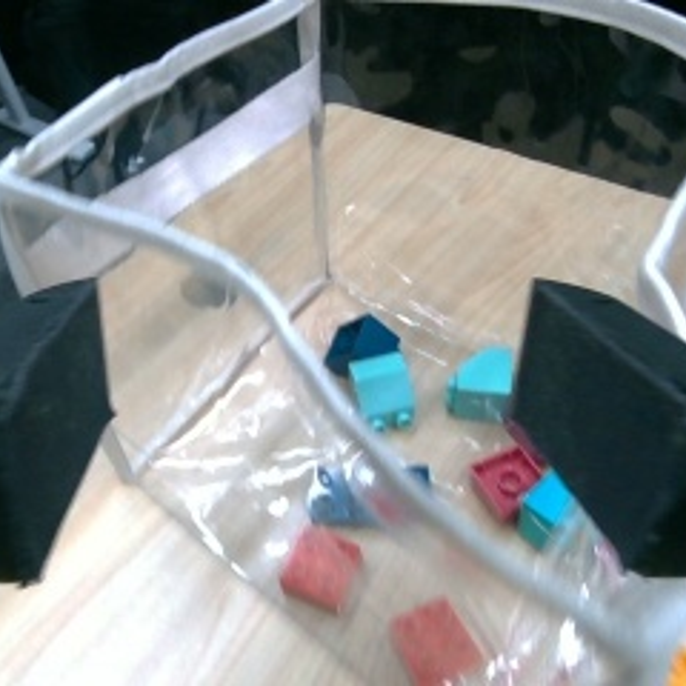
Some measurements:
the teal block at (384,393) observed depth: 354 mm.
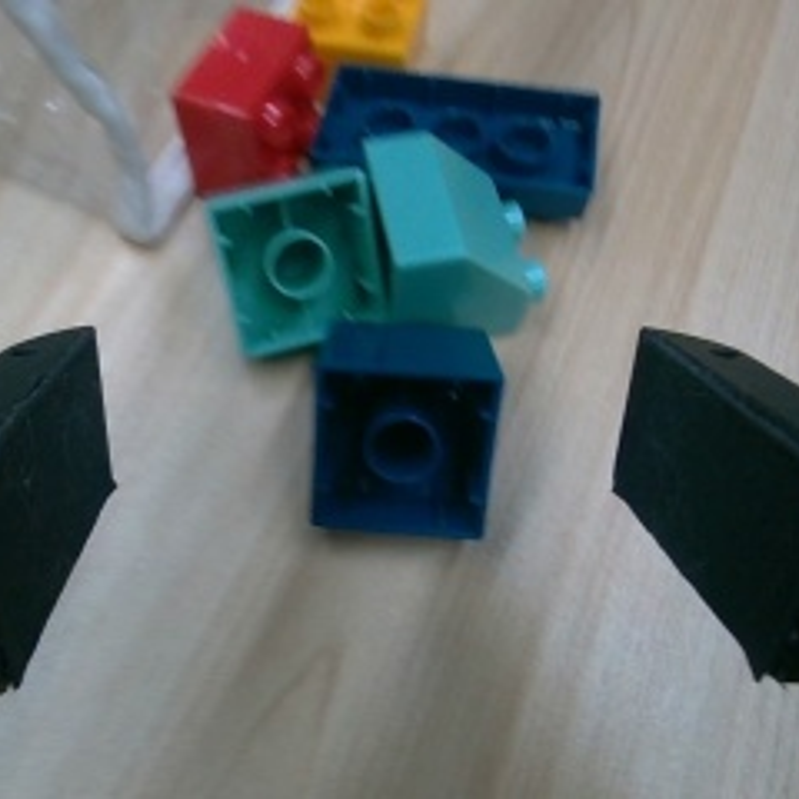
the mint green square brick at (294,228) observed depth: 149 mm.
